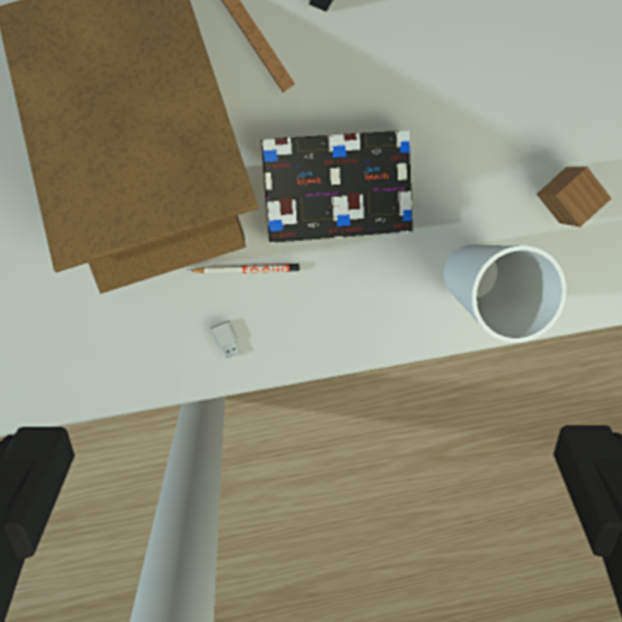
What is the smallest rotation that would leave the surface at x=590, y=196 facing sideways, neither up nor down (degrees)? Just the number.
90
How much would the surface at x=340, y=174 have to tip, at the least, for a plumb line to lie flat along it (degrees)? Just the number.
90
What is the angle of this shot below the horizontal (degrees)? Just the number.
76
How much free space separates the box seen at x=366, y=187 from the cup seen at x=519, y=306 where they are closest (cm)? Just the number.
4
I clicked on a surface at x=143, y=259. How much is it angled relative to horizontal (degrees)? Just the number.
0
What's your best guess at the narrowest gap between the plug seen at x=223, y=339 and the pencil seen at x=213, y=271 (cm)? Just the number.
4
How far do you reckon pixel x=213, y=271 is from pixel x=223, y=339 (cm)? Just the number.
6
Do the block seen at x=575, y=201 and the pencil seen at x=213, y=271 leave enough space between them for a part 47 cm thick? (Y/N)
N
